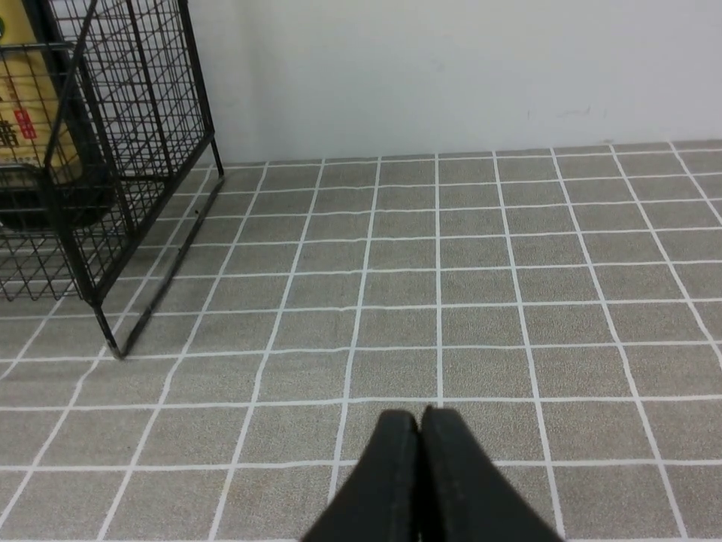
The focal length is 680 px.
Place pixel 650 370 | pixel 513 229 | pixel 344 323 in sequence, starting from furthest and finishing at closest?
pixel 513 229 → pixel 344 323 → pixel 650 370

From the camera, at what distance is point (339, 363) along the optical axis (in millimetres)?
369

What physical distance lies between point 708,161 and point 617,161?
6.6 centimetres

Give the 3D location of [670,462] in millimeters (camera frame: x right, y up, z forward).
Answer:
(135, -84, 291)

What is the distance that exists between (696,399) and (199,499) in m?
0.23

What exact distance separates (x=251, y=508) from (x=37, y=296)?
0.791ft

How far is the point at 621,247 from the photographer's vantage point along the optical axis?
0.43 m

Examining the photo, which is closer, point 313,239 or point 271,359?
point 271,359

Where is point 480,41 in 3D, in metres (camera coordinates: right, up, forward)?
(0.092, 0.176, 0.523)

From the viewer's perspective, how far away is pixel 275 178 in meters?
0.57

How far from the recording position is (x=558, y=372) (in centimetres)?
34.4

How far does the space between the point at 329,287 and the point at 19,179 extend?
194 mm

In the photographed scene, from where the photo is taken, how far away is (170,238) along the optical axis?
0.50 metres

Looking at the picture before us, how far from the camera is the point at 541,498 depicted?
284 millimetres

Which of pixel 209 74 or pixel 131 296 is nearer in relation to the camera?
pixel 131 296

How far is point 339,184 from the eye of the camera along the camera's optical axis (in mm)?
544

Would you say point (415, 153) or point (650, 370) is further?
point (415, 153)

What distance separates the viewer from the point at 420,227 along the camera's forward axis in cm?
47.7

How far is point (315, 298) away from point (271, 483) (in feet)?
0.46

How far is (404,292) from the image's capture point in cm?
41.5

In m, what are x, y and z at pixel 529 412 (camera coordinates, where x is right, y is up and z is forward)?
(0.081, -0.068, 0.324)

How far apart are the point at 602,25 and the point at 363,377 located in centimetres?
33.6

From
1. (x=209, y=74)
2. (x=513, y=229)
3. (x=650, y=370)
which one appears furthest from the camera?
(x=209, y=74)
